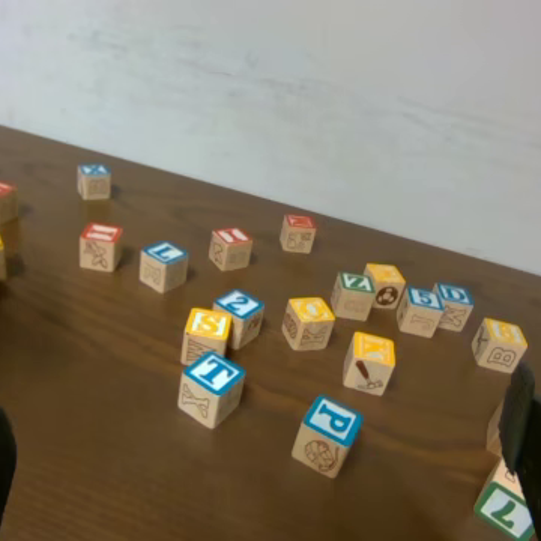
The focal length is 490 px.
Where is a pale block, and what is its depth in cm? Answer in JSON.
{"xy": [501, 344], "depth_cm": 40.3}
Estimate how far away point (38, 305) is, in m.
0.377
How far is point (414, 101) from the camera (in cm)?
54.0
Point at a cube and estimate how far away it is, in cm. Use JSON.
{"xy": [236, 302], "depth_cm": 37.3}
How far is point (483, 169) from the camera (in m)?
0.553
